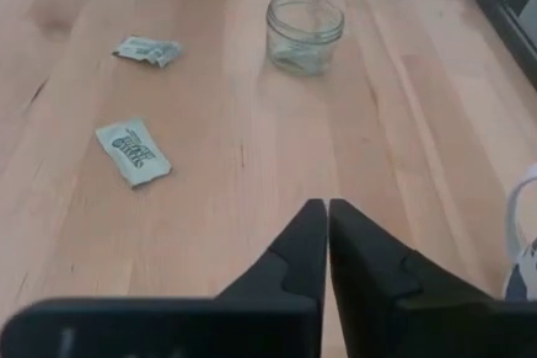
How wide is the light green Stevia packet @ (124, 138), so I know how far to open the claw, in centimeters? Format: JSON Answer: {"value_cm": 3.1}
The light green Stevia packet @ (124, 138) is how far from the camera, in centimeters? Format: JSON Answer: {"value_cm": 30.1}
